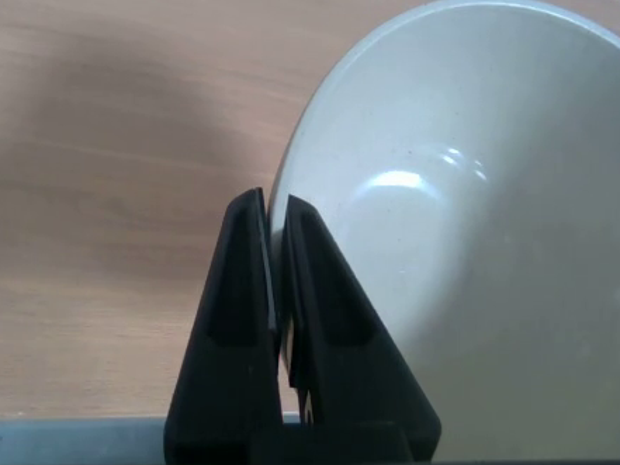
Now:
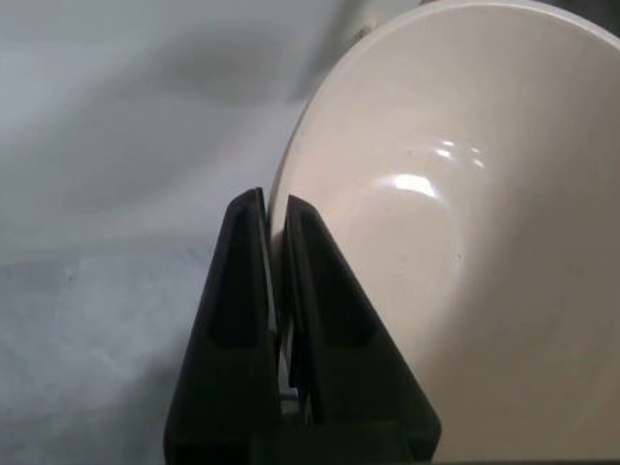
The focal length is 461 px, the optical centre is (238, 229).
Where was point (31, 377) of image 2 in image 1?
out of view
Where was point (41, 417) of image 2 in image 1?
out of view
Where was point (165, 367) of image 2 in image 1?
out of view
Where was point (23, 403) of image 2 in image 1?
out of view
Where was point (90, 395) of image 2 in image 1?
out of view
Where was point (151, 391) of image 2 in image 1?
out of view
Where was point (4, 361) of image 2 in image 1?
out of view
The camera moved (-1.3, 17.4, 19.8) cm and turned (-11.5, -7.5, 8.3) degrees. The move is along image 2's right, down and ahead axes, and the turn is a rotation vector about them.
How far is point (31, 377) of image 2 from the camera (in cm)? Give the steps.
Match in image 1: out of view, so can't triangulate
Estimated depth ≈ 65.4 cm
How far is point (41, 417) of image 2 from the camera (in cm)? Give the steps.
Match in image 1: out of view, so can't triangulate
Estimated depth ≈ 64.3 cm
